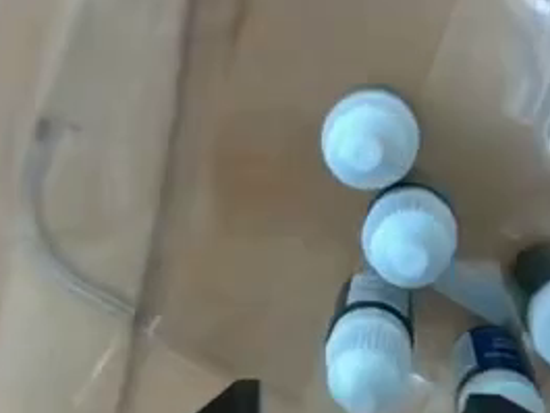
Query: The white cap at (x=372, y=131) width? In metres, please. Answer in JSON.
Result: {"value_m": 0.017}
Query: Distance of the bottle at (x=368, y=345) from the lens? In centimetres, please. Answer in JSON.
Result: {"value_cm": 13.2}
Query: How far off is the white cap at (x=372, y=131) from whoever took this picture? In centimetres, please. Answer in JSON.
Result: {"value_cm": 11.9}
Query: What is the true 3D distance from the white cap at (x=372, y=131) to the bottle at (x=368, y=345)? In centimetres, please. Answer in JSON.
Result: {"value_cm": 4.1}
